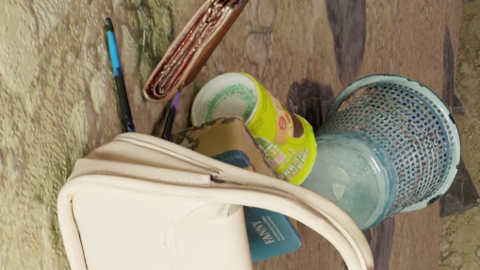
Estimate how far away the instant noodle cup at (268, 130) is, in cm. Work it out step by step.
Edge pixels: (201, 87), (316, 156)
Actual span ≈ 14.4 cm
Span in the image = √((316 − 201)² + (156 − 87)²) = 134 px
Focal length ≈ 870 px
Distance = focal length × actual span ÷ span in the image = 870 × 14.4 ÷ 134 = 93.5 cm
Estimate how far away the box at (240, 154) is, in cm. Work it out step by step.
Edge pixels: (201, 124), (288, 253)
Actual span ≈ 15.8 cm
Span in the image = √((288 − 201)² + (253 − 124)²) = 156 px
Distance = focal length × actual span ÷ span in the image = 870 × 15.8 ÷ 156 = 88.1 cm
